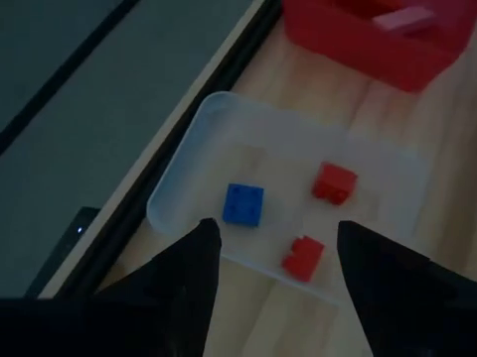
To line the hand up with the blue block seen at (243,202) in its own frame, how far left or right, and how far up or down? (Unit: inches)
Left: 0.8 inches, then down: 2.2 inches
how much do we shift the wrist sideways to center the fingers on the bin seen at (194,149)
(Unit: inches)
Left: 2.4 inches
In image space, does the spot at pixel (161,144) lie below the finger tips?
No
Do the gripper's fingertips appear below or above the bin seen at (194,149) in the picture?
Below
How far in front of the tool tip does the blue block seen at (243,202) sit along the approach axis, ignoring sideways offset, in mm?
157 millimeters
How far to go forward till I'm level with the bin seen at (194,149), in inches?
6.5 inches
